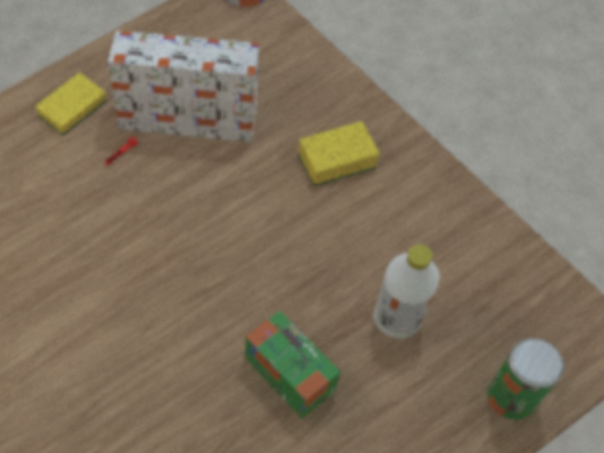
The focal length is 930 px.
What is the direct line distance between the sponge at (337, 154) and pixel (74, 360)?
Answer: Straight-line distance, the sponge at (337, 154) to pixel (74, 360): 51 centimeters.
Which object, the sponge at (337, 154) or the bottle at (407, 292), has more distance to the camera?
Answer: Of the sponge at (337, 154) and the bottle at (407, 292), the one sitting further away is the sponge.
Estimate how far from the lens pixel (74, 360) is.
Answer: The range from the camera to pixel (74, 360) is 128 centimeters.
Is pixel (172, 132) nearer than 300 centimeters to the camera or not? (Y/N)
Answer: Y.
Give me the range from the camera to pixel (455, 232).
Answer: The picture puts pixel (455, 232) at a depth of 144 centimeters.
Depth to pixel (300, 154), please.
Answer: The camera is separated from pixel (300, 154) by 149 centimeters.
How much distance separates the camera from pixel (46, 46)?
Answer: Pixel (46, 46) sits 279 centimeters from the camera.
